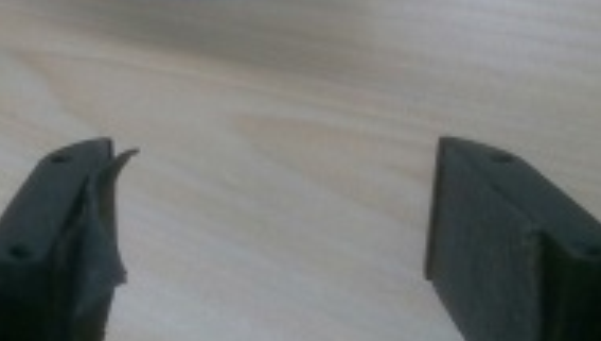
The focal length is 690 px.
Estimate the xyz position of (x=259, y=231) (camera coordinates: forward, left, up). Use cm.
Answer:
(17.7, 1.1, -1.5)

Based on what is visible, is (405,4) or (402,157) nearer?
(402,157)

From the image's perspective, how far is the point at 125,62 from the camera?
21.5 cm

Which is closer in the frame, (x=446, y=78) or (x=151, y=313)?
(x=151, y=313)

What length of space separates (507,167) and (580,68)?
0.367 feet

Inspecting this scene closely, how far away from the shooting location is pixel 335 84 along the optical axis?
0.656ft

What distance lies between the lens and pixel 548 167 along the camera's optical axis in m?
0.177

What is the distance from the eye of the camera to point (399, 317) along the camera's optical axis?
0.161m

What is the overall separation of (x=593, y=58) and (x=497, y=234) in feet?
0.410

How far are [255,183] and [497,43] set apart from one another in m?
0.079

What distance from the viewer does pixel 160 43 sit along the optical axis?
0.218 m

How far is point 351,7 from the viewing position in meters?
0.215

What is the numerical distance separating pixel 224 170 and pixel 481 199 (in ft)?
0.347

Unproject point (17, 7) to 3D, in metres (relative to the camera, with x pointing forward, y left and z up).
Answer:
(0.236, 0.102, 0.058)

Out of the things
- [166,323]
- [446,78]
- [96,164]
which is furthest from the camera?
[446,78]

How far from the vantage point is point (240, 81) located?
8.06 inches

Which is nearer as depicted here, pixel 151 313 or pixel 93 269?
pixel 93 269

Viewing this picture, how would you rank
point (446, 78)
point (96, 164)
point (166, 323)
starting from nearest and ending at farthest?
1. point (96, 164)
2. point (166, 323)
3. point (446, 78)

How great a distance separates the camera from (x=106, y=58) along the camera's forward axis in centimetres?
21.7

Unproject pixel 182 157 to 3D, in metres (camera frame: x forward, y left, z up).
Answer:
(0.192, 0.033, 0.004)

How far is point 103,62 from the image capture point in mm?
216

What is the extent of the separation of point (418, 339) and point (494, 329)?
0.070 metres

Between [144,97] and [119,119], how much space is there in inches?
0.41
